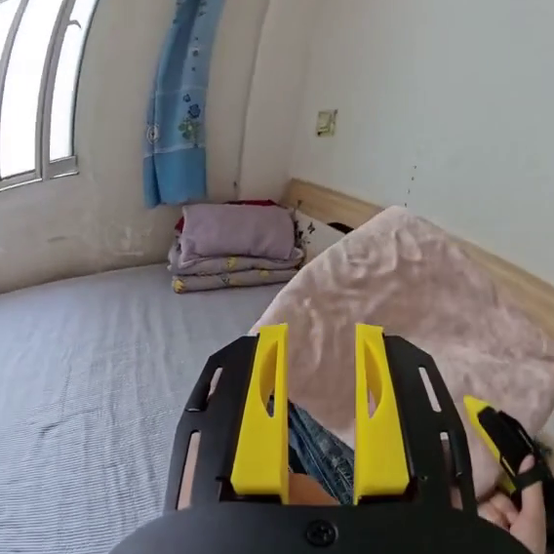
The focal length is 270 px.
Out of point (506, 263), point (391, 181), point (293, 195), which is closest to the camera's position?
point (506, 263)

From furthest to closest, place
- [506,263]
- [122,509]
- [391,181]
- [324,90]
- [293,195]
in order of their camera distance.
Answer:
[293,195] → [324,90] → [391,181] → [506,263] → [122,509]

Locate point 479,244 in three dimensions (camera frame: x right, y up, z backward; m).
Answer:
(0.677, 0.135, -0.777)

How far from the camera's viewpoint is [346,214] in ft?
4.526

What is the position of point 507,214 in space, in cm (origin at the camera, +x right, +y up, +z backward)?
(71.5, 23.2, -67.3)

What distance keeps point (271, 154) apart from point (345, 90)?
2.110ft

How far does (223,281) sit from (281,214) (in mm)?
544

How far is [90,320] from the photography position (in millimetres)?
1260

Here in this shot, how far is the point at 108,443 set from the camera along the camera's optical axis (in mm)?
716

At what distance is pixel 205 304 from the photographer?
1450mm

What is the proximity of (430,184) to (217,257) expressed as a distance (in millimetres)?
1131

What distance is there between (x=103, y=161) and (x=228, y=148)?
798mm

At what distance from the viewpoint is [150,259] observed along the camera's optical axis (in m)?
1.879

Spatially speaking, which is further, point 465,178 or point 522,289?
point 465,178

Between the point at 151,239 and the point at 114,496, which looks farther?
the point at 151,239

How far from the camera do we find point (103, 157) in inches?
59.46

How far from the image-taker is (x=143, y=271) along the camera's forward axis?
1732 mm

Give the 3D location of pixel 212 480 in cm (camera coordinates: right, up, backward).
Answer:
(-1.9, -5.0, -5.8)

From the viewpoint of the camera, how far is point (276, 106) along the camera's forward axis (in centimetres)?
162.1

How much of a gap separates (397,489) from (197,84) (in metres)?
1.830

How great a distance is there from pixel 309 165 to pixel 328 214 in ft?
1.188

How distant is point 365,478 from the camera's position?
5.4cm

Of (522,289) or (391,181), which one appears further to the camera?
(391,181)
